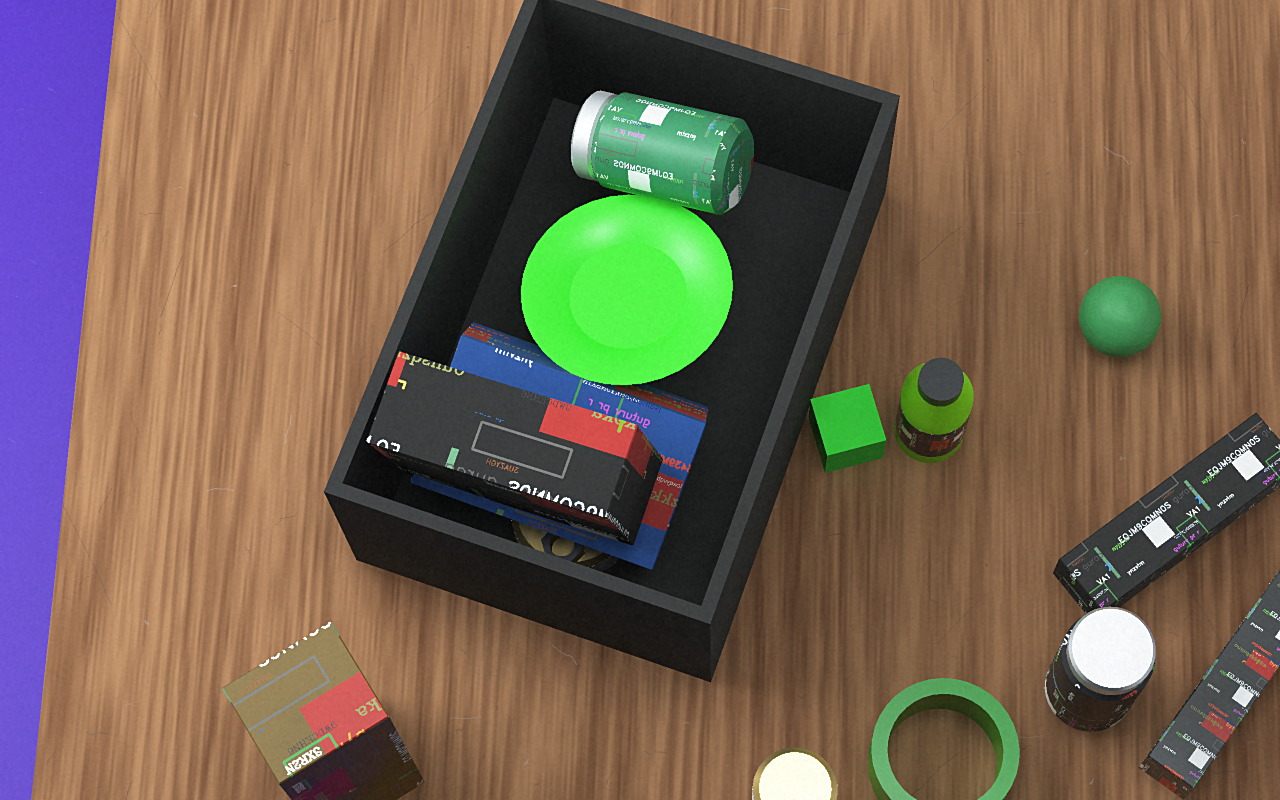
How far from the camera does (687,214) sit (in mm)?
1879

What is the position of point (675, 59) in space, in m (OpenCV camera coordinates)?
(0.024, -0.231, 1.913)

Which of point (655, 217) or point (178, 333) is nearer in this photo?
point (655, 217)

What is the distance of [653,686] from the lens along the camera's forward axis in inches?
75.48

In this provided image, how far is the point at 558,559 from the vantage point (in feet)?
5.810

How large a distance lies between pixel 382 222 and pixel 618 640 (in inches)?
14.24

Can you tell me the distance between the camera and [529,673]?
1.922 m

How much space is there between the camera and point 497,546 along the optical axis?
5.822 feet

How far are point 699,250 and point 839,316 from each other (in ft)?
0.503

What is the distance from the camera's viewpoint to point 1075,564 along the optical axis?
189.5cm

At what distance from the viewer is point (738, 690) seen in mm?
1915

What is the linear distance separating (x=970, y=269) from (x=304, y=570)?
20.31 inches

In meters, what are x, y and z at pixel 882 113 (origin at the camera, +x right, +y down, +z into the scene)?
(0.160, -0.189, 1.859)

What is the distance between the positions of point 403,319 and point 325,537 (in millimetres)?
209

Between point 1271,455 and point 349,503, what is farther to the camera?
point 1271,455

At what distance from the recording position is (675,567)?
1940 mm

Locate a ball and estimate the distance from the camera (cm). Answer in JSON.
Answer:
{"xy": [1120, 316], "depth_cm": 193.3}
